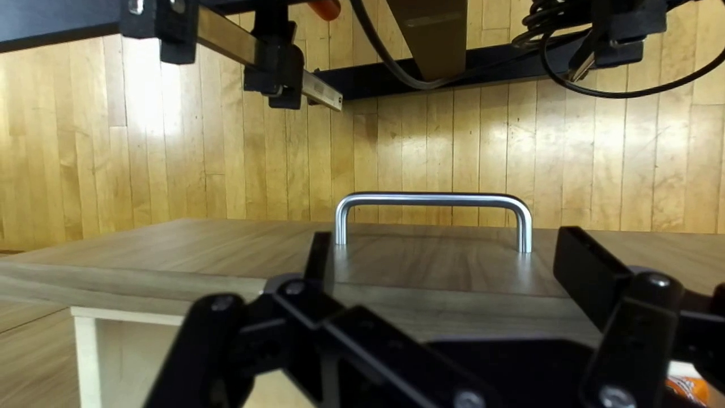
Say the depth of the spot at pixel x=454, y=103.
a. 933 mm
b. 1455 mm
a
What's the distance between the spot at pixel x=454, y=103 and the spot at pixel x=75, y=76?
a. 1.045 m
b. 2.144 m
a
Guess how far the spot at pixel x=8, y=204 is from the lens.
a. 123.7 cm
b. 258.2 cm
a
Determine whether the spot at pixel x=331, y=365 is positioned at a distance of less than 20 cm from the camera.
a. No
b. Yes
b
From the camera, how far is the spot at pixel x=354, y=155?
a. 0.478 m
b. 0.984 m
b
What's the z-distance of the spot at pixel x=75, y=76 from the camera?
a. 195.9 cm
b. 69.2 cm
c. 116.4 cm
c
